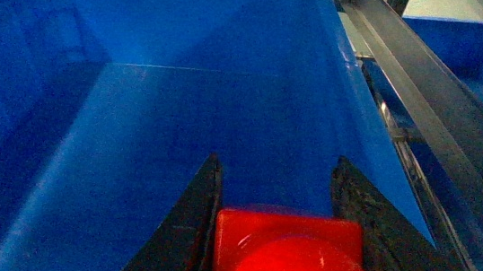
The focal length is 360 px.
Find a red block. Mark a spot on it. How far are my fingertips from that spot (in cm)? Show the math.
Where the fingertips would meet: at (275, 165), depth: about 10.1 cm
Red block: at (265, 250), depth: about 6.6 cm
Ahead = object depth - fingertip depth = 6.6 - 10.1 = -3.5 cm
Right of the fingertips: about -0.5 cm
Down from the fingertips: about 0.8 cm
Distance = sqrt(ahead^2 + right^2 + down^2) = sqrt((-3.5)^2 + (-0.5)^2 + 0.8^2) = 3.6 cm
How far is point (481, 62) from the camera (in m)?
1.158
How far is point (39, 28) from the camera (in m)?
0.410
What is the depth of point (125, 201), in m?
0.331
